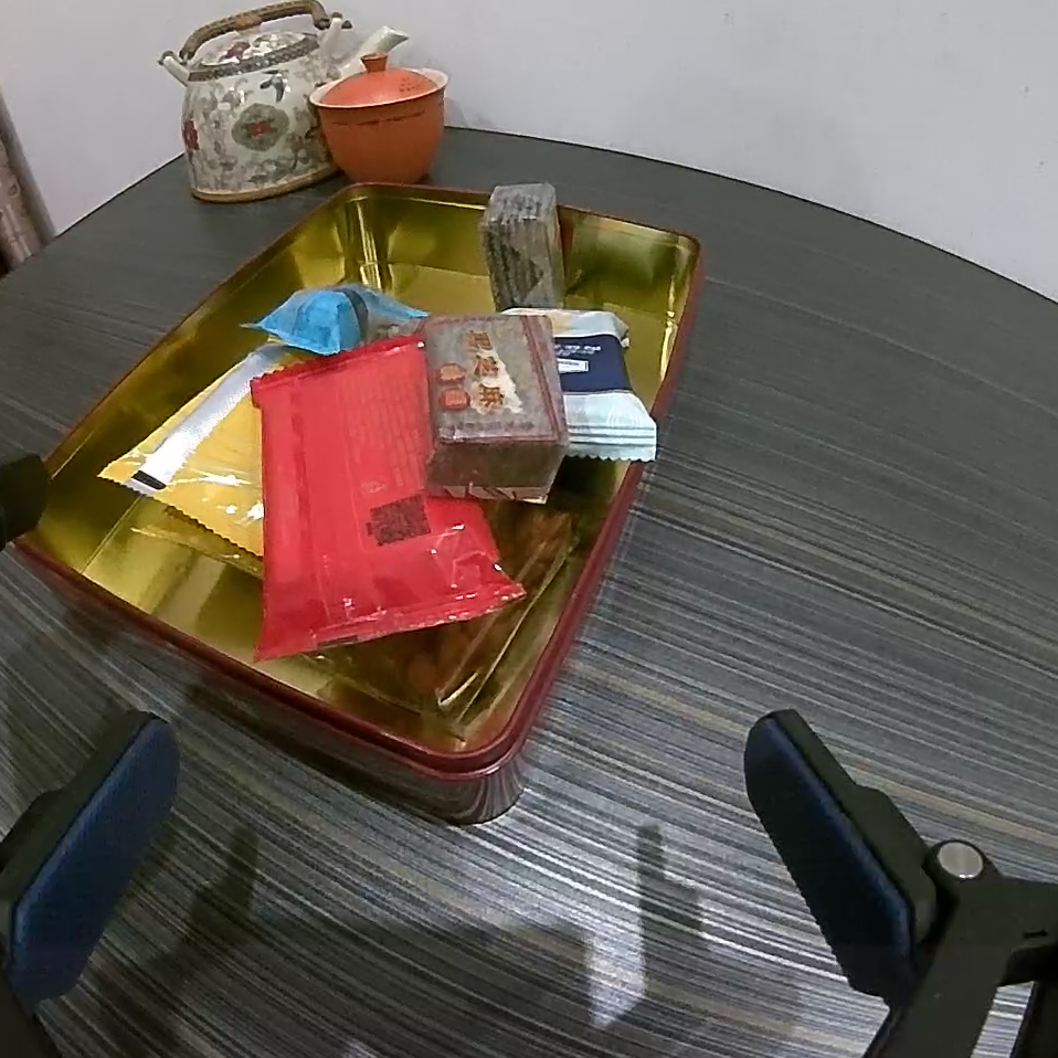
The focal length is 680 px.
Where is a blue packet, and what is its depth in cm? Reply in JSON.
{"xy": [320, 320], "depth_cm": 22.4}
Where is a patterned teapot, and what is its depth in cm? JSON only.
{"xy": [253, 141], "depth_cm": 39.9}
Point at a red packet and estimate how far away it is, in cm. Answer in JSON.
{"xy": [363, 554], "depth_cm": 16.3}
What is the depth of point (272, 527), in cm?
17.4
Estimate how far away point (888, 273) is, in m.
0.340
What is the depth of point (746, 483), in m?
0.244
